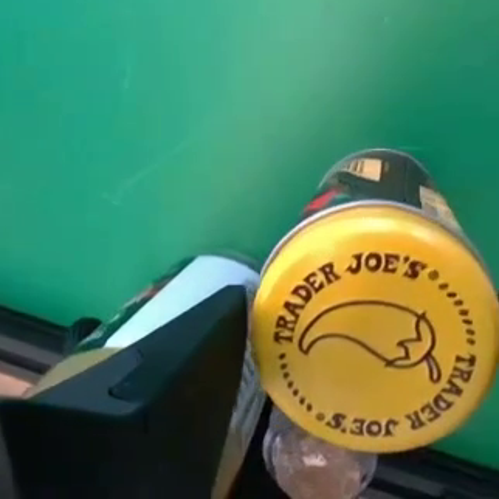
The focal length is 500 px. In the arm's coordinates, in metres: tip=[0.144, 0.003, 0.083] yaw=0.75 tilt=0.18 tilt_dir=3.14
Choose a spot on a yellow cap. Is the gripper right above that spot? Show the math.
Yellow cap: at (375, 346)
Where the gripper would land: (360, 312)
Offset right in the picture ≈ 0.004 m
Offset up in the picture ≈ 0.001 m
Picture right, in the arm's axes = (cos(yaw), sin(yaw)) = (cos(0.75), sin(0.75)) = (0.732, 0.682)
Picture up, in the arm's axes = (-sin(yaw), cos(yaw)) = (-0.682, 0.732)
Move = offset right × picture right + offset up × picture up = 0.004 × (0.732, 0.682) + 0.001 × (-0.682, 0.732) = (0.002, 0.003) m
New position = tip + move = (0.144, 0.003) + (0.002, 0.003) = (0.146, 0.006) m
Distance to move = √(0.002² + 0.003²) = 0.004 m
Lined up (within 0.02 m)? 0.004 < 0.02, so yes
